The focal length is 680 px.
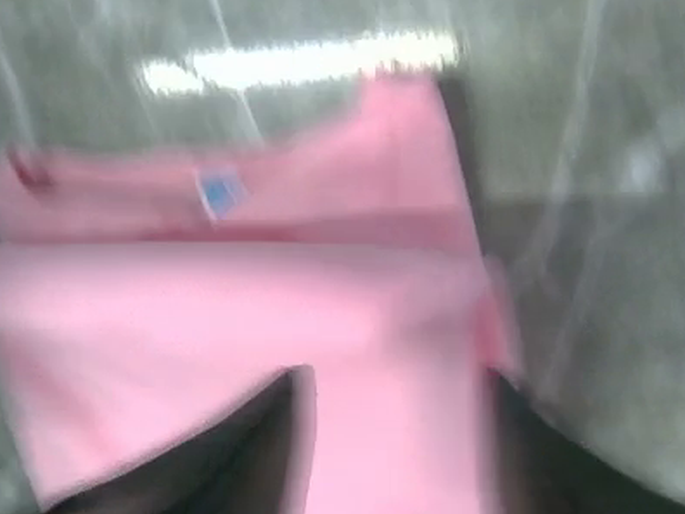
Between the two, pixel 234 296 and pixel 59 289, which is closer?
pixel 234 296

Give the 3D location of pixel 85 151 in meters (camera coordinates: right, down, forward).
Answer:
(-0.114, -0.047, 0.320)

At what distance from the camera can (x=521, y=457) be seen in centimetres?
9.3

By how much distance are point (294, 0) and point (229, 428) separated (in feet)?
0.66

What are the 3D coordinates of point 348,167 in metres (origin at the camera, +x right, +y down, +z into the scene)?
(0.003, -0.035, 0.269)

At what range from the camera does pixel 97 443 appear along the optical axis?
1.026 ft

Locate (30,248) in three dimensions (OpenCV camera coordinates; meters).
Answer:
(-0.134, -0.003, 0.309)

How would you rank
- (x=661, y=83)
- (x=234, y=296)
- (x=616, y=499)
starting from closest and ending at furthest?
(x=616, y=499)
(x=661, y=83)
(x=234, y=296)

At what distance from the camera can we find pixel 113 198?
0.31 m

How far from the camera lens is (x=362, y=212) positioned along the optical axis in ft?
0.88

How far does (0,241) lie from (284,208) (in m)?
0.14

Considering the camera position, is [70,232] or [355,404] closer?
[355,404]

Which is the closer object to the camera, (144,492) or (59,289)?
(144,492)

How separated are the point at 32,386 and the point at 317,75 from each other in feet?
0.60

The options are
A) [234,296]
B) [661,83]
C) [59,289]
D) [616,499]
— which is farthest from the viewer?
[59,289]

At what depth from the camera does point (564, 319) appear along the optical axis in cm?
26.6

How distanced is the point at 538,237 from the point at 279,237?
10.4 centimetres

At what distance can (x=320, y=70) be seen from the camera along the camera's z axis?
272 mm

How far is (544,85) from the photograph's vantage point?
24.5cm

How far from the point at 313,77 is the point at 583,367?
159mm

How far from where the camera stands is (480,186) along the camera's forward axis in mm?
263

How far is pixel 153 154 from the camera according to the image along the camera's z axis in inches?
12.15

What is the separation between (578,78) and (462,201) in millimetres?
60
